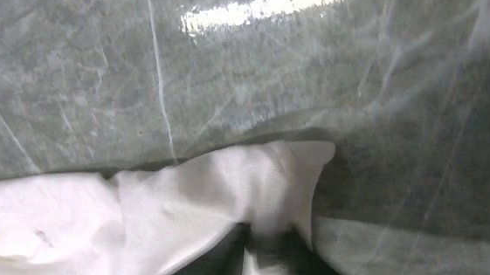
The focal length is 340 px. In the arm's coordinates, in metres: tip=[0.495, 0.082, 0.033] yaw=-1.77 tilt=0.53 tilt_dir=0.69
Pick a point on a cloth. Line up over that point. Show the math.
Cloth: at (110, 237)
Going straight down, the gripper lands at: (265, 225)
Error right in the picture ≈ -0.116 m
Error up in the picture ≈ -0.051 m
Picture right, in the arm's axes = (cos(yaw), sin(yaw)) = (cos(-1.77), sin(-1.77)) = (-0.198, -0.980)
Picture up, in the arm's axes = (-sin(yaw), cos(yaw)) = (0.980, -0.198)
Move = error right × picture right + error up × picture up = -0.116 × (-0.198, -0.980) + (-0.051) × (0.980, -0.198) = (-0.027, 0.124) m
Target = tip + move = (0.495, 0.082) + (-0.027, 0.124) = (0.468, 0.206) m
Length of the move = √((-0.027)² + 0.124²) = 0.127 m
Lined up before moving (within 0.02 m)? 0.127 ≥ 0.02, so no
